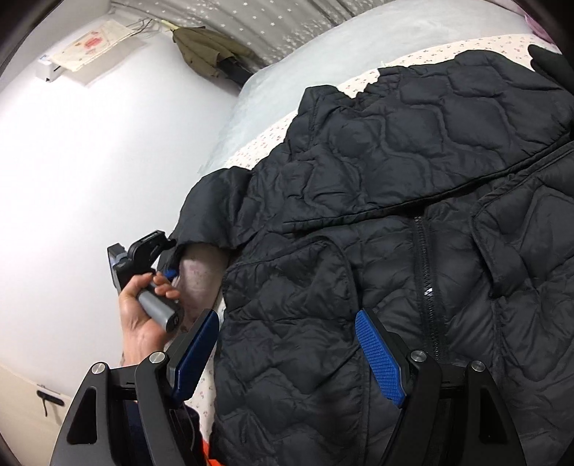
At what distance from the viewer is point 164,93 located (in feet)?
4.65

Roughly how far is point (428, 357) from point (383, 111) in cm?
27.4

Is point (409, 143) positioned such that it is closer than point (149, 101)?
Yes

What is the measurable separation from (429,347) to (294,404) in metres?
0.13

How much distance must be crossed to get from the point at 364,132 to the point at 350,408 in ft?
0.94

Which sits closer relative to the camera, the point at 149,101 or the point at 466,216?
the point at 466,216

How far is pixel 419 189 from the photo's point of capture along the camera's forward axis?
0.18 metres

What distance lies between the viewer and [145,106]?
1.29m

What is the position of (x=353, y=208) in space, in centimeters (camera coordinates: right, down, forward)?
(6.8, -2.6, 22.4)

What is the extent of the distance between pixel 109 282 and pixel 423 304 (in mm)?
1426

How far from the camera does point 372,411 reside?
126mm

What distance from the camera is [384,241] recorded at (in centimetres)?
19.3

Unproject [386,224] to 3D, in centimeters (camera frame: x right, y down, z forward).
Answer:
(9.3, -0.9, 20.0)

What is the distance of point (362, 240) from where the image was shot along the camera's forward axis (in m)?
0.21

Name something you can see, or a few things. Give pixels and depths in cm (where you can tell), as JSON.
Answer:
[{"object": "white dotted sheet", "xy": [265, 141]}, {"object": "white wall", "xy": [85, 177]}, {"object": "black quilted jacket", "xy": [415, 221], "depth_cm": 18.5}]

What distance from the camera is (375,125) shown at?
0.24 meters

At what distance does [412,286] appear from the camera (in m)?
0.15

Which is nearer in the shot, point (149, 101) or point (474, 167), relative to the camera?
point (474, 167)
